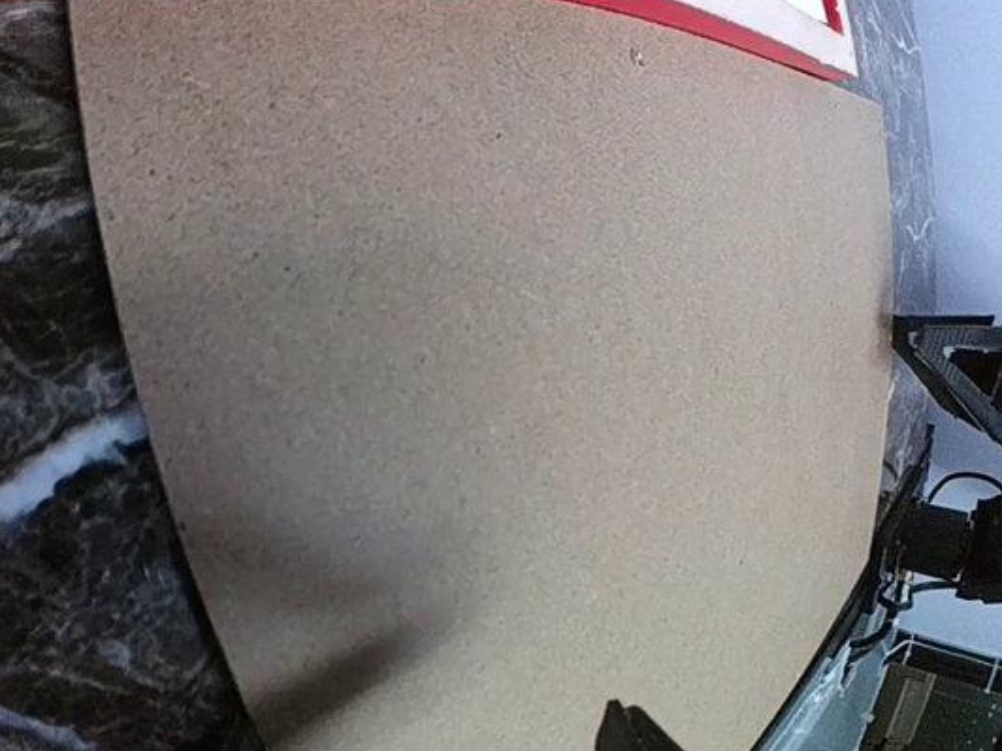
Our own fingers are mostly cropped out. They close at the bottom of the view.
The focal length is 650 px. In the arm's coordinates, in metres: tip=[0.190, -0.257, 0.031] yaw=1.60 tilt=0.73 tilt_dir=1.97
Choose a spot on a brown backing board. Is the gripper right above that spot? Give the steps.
Brown backing board: at (501, 292)
Where the gripper would land: (363, 694)
Gap right in the picture: about 0.033 m
Gap up in the picture: about 0.069 m
Picture right, in the arm's axes = (cos(yaw), sin(yaw)) = (cos(1.60), sin(1.60)) = (-0.029, 1.000)
Picture up, in the arm's axes = (-sin(yaw), cos(yaw)) = (-1.000, -0.029)
Move = gap right * picture right + gap up * picture up = 0.033 * (-0.029, 1.000) + 0.069 * (-1.000, -0.029) = (-0.070, 0.031) m
Goal = tip + move = (0.190, -0.257) + (-0.070, 0.031) = (0.120, -0.226) m
Length of the move = sqrt((-0.070)^2 + 0.031^2) = 0.077 m
Lined up (within 0.02 m)? 0.077 >= 0.02, so no
